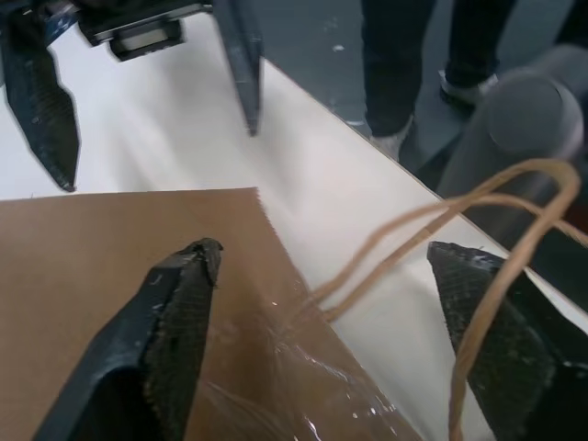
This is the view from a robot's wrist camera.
Operator: Camera distance of the point at (360, 149)? (Unit: centimetres) Digits only.
Robot: 18.2
Operator: Distance from camera to the point at (378, 325): does it exceed 20cm?
Robot: No.
Operator: Tell me: the point at (55, 118) or the point at (488, 306), which is nearer the camera?
Robot: point at (488, 306)
Operator: What distance is the point at (163, 289) from the camera at? (Unit: centimetres) Digits only.
Robot: 7.1
Operator: quick check: the point at (504, 362) or the point at (207, 250) closer to cam?
Robot: point at (504, 362)
Operator: What is the Euclidean distance between the point at (207, 250) and the point at (55, 118)? (Unit: centimetres) Digits only.
Robot: 8.5
Operator: Tell me the distance between the point at (488, 306) and the point at (504, 362). (Unit: centimetres) Digits only.
Robot: 1.0
